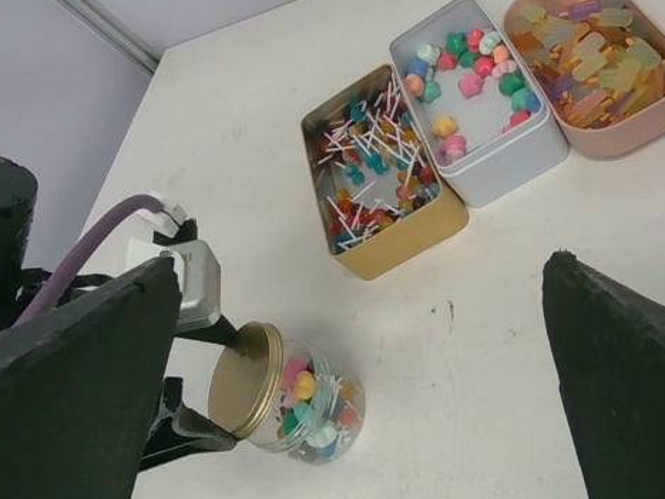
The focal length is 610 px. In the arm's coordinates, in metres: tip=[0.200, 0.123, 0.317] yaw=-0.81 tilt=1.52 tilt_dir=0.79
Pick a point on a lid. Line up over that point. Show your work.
Lid: at (248, 371)
Going straight down, the gripper lands at: (633, 482)
Offset right in the image ≈ -0.218 m
Offset up in the image ≈ 0.076 m
Image right, in the arm's axes = (cos(yaw), sin(yaw)) = (cos(-0.81), sin(-0.81)) = (0.689, -0.724)
Image up, in the arm's axes = (-sin(yaw), cos(yaw)) = (0.724, 0.689)
Move = offset right × image right + offset up × image up = -0.218 × (0.689, -0.724) + 0.076 × (0.724, 0.689) = (-0.095, 0.210) m
Goal = tip + move = (0.200, 0.123) + (-0.095, 0.210) = (0.105, 0.333) m
Distance to move = √((-0.095)² + 0.210²) = 0.230 m
Lined up before moving (within 0.02 m)? 0.230 ≥ 0.02, so no
